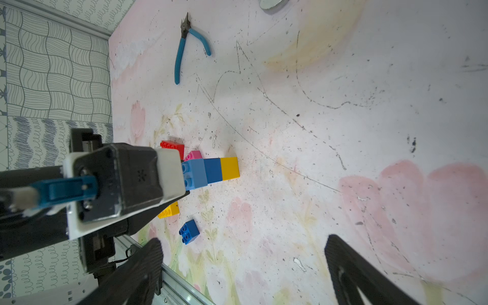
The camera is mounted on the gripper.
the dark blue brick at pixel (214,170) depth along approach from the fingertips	13.1cm
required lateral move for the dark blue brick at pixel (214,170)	left
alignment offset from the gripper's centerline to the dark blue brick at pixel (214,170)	left: 3.9cm, down: 4.0cm
